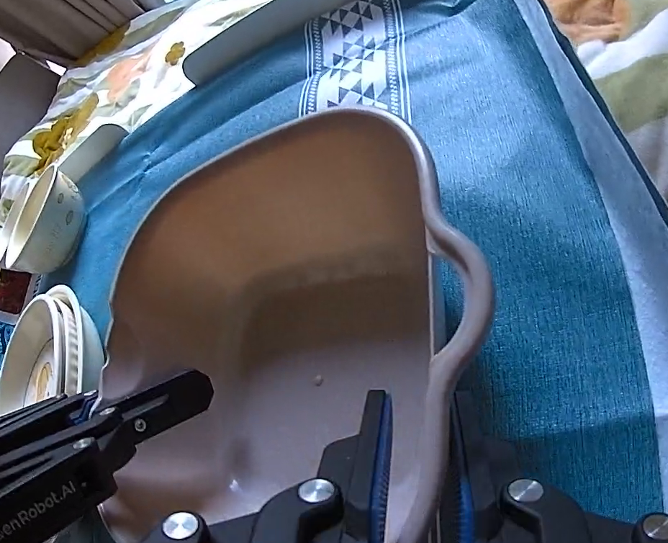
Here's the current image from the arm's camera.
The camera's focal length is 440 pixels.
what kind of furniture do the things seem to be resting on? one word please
table
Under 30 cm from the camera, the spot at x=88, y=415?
yes
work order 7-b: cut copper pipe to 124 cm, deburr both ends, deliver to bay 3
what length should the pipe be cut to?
124 cm
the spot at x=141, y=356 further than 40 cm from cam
no
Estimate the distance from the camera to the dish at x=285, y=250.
Maybe 19.1 cm.
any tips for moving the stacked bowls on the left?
lift them from underneath and keep them level so the stack doesn't slide apart.
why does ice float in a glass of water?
water expands as it freezes, so ice is less dense than liquid water.
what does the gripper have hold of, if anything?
a plastic tub's rim
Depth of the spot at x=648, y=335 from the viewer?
I'd estimate 11.2 cm.
